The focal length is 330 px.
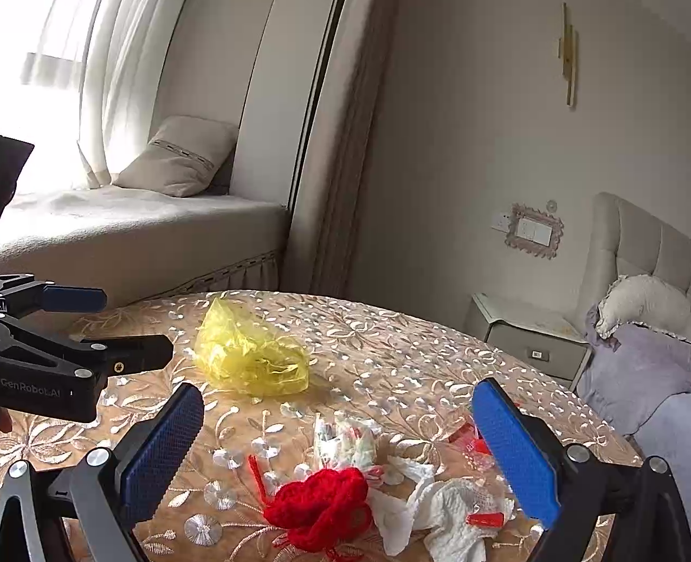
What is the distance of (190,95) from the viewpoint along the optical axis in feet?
3.600

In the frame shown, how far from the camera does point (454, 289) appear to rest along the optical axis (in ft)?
4.762

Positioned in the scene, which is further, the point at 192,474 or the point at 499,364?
the point at 499,364

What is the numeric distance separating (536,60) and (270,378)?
169.2cm

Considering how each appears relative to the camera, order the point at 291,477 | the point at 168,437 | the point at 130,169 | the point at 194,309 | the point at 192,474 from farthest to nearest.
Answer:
the point at 130,169
the point at 194,309
the point at 291,477
the point at 192,474
the point at 168,437

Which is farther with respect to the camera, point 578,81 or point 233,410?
point 578,81

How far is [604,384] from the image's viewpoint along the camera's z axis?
0.874m

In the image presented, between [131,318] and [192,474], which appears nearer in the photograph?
[192,474]

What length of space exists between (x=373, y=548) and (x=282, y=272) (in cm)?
92.0

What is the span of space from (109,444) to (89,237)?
296 mm

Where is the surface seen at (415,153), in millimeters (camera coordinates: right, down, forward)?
(300, -549, 1340)

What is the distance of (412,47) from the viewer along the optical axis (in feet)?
3.975

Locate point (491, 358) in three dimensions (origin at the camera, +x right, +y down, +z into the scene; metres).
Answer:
(0.249, 0.130, 0.517)

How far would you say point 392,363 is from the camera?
0.443 meters

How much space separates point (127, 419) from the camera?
0.754ft

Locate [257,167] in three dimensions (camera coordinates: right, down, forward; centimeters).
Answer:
(-29.9, -39.2, 107.4)

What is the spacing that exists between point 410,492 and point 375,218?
128.8 cm

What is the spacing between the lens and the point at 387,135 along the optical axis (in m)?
1.340

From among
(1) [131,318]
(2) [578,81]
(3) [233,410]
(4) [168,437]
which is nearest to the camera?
(4) [168,437]

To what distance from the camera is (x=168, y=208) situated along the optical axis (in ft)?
2.035

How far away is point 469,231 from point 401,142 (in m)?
0.483

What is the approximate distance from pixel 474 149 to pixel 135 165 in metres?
1.351

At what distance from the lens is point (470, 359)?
50.2 cm
